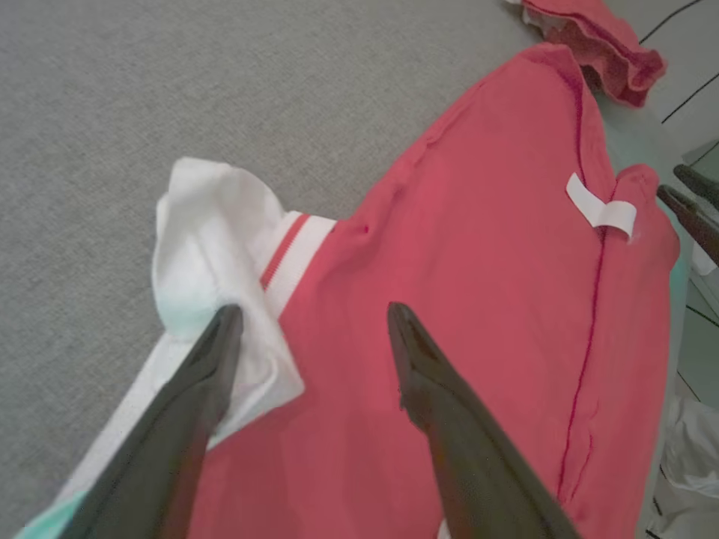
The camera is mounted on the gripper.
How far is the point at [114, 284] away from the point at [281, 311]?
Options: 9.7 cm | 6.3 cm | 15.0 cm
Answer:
6.3 cm
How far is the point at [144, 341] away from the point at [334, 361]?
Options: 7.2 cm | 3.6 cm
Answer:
7.2 cm
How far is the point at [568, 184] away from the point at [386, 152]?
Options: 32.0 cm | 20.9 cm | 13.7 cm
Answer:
13.7 cm
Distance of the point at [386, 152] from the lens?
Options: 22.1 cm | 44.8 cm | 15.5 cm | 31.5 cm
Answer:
22.1 cm
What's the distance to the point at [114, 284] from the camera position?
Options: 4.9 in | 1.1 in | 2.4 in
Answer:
4.9 in
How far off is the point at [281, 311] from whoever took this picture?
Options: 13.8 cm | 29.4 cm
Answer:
13.8 cm
